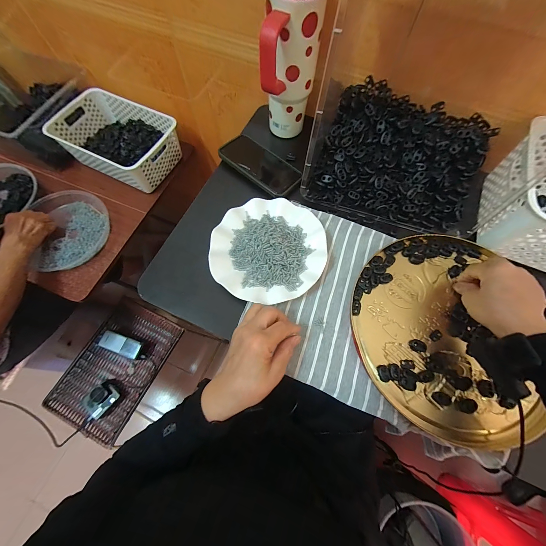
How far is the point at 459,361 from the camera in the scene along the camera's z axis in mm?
334

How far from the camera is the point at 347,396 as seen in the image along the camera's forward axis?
0.320m

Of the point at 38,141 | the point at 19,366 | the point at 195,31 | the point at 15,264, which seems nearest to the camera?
the point at 195,31

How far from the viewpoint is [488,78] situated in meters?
0.373

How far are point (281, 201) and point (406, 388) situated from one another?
339 millimetres

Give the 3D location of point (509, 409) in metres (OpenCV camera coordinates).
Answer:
(0.313, 0.181, 0.308)

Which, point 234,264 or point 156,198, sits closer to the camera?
point 234,264

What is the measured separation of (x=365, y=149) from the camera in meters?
0.393

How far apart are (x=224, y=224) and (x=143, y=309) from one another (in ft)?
1.855

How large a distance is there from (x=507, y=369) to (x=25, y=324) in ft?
3.539

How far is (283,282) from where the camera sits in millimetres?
358

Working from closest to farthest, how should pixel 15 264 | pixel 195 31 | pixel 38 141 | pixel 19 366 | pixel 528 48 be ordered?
pixel 528 48
pixel 195 31
pixel 15 264
pixel 38 141
pixel 19 366

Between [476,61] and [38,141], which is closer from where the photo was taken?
[476,61]

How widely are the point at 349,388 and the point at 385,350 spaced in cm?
7.6

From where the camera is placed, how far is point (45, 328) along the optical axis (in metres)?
0.745

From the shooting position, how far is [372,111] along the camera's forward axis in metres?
0.383

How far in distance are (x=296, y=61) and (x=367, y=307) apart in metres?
0.397

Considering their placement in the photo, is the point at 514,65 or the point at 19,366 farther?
the point at 19,366

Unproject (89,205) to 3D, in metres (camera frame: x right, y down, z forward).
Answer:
(-0.531, -0.196, 0.676)

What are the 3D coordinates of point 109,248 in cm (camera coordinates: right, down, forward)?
(-44.7, -6.8, 63.5)

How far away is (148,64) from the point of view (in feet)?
1.939

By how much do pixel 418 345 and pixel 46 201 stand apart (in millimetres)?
935

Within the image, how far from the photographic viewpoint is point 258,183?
1.554 ft
